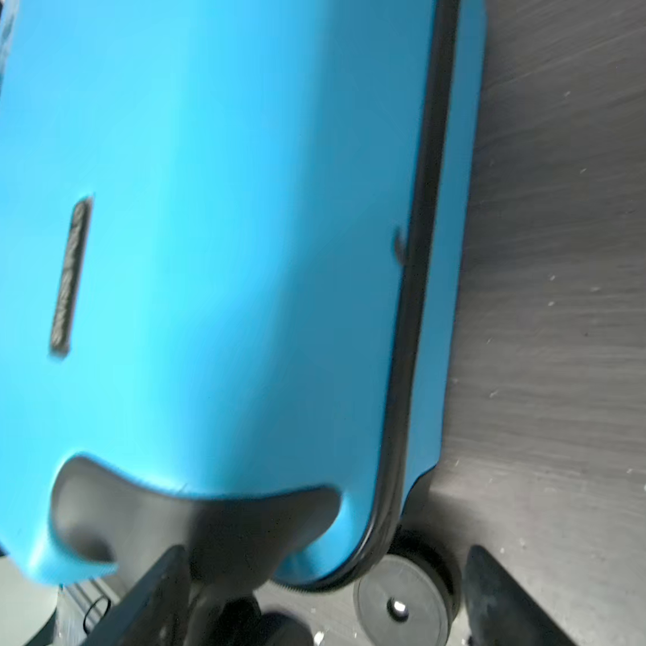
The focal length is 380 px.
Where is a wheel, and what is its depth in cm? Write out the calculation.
Position in the image: (407, 594)
Opposite edges: (375, 645), (447, 564)
Apparent size = √((447 − 375)² + (645 − 564)²) = 108 px
True size ≈ 7.2 cm
Distance = focal length × true size ÷ apparent size = 380 × 7.2 ÷ 108 = 25.3 cm
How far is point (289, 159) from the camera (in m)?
0.11
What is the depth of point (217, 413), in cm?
10.6
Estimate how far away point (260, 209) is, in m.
0.11
